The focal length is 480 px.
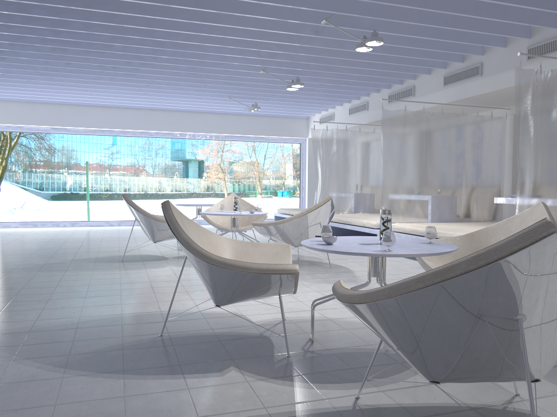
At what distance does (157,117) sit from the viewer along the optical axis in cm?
1008

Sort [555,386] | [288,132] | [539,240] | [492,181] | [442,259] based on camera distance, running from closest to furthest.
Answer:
[539,240]
[555,386]
[442,259]
[492,181]
[288,132]

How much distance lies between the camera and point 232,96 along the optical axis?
877cm

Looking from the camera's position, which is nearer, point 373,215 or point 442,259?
point 442,259

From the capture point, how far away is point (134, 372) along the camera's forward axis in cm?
216

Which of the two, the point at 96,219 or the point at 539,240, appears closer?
the point at 539,240

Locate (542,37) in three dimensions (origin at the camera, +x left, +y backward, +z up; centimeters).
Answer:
(-275, -503, 178)

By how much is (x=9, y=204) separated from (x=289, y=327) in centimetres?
1010

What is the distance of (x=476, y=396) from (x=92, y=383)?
5.19 feet

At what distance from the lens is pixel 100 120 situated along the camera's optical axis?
974 centimetres

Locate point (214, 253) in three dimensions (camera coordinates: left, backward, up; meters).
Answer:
(0.38, -2.90, -0.27)

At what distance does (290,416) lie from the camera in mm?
1749

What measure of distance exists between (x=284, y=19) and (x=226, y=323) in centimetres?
307

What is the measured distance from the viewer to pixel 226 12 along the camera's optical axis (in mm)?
4463

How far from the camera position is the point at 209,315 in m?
3.13

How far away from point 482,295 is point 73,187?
11.3m

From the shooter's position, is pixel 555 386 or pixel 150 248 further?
pixel 150 248

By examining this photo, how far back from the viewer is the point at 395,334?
1.50m

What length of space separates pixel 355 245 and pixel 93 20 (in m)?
3.77

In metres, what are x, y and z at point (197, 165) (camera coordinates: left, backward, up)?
(2.05, -12.16, 1.09)

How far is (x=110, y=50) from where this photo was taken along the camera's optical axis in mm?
5793

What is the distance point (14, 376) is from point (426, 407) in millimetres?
1727

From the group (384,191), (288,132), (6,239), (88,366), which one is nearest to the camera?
(88,366)
